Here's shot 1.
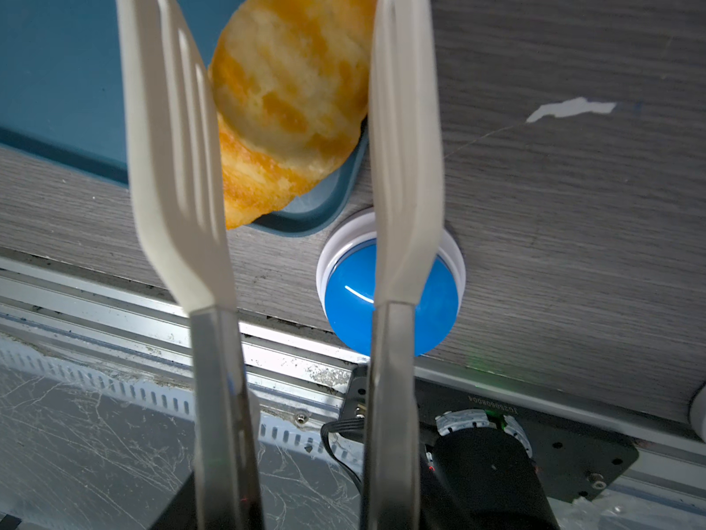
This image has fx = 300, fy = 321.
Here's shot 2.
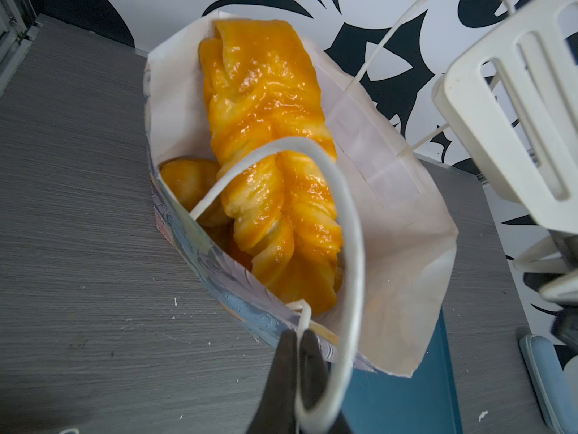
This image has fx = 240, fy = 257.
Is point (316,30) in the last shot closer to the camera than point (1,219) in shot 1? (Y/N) N
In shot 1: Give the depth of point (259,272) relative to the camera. 198 mm
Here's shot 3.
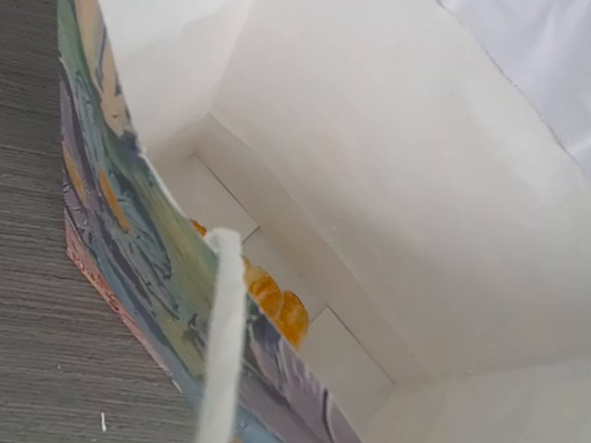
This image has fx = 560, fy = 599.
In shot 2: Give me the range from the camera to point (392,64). 467 mm
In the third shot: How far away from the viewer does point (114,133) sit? 118 mm
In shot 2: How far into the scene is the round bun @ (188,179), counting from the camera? 205 mm
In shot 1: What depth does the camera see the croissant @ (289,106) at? 108 mm
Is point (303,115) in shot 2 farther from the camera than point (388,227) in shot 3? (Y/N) N
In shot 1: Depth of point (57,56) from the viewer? 141 mm
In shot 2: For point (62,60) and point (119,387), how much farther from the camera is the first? 91 mm
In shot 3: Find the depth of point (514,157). 228 mm
